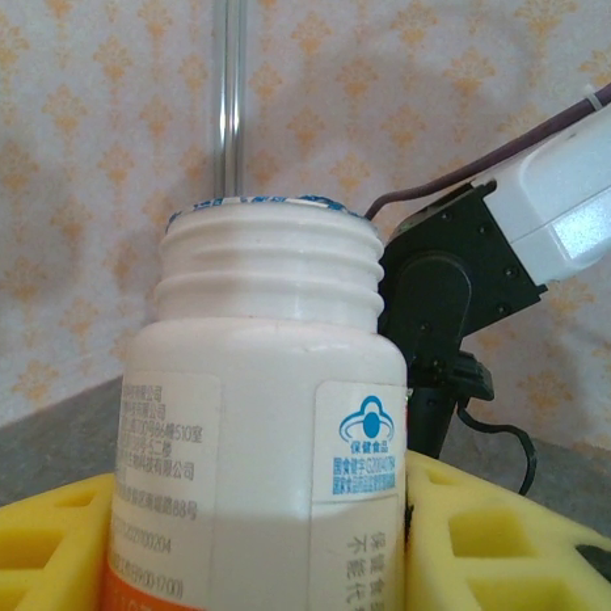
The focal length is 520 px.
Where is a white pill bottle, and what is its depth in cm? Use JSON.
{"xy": [262, 443], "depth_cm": 6.0}
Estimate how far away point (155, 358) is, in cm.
6.7
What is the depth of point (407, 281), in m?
0.231
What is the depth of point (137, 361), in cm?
7.1
